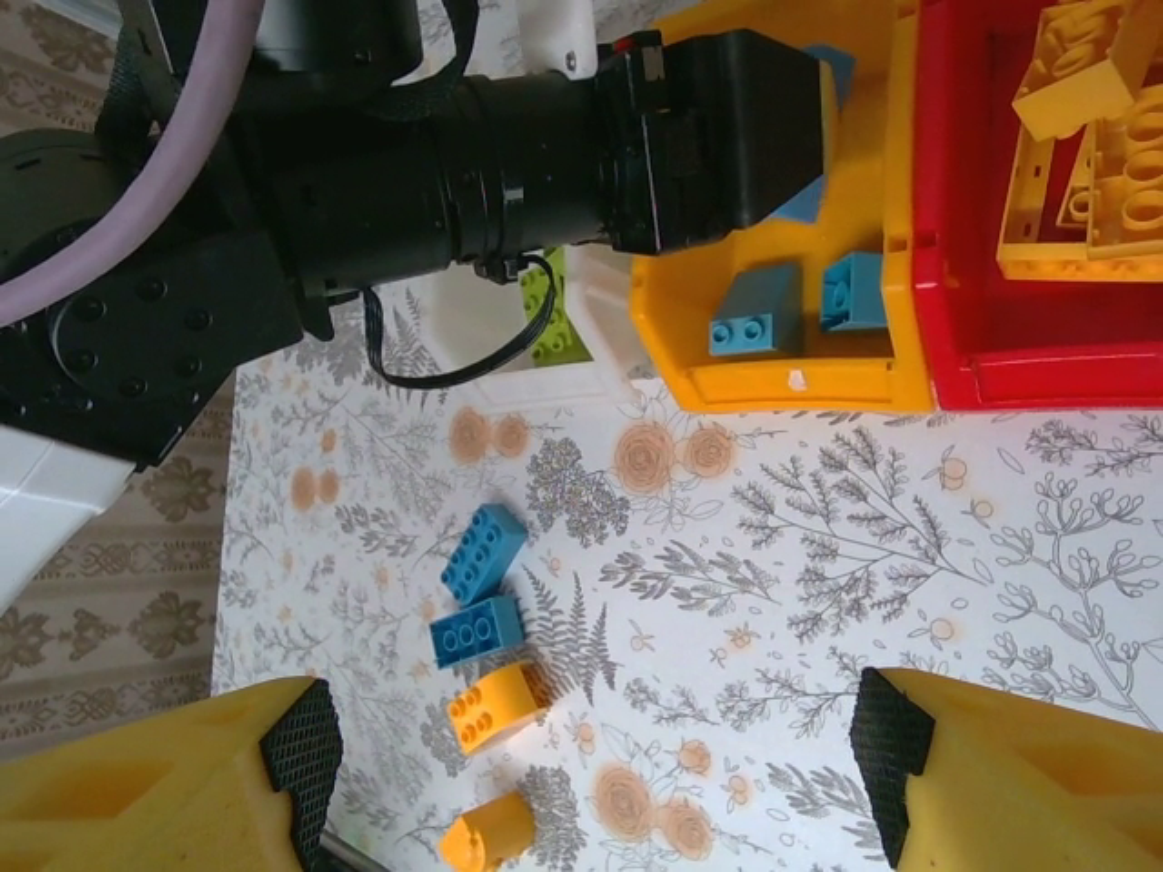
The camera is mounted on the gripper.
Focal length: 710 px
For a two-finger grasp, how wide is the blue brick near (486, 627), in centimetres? 3.0
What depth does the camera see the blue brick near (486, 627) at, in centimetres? 44.9
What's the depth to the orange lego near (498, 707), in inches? 16.2
